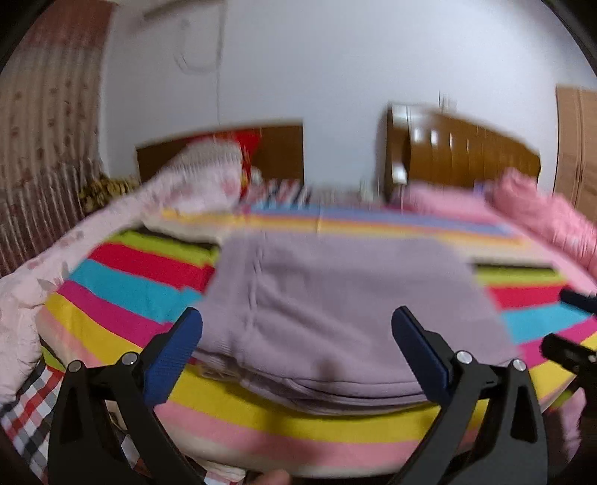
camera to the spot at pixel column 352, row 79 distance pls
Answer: 4.3 ft
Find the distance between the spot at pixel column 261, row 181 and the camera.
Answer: 5.4 ft
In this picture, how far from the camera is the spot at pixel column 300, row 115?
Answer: 4.9 ft
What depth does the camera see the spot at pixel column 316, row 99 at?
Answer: 4.7 ft
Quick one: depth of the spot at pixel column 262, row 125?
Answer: 4.9 ft
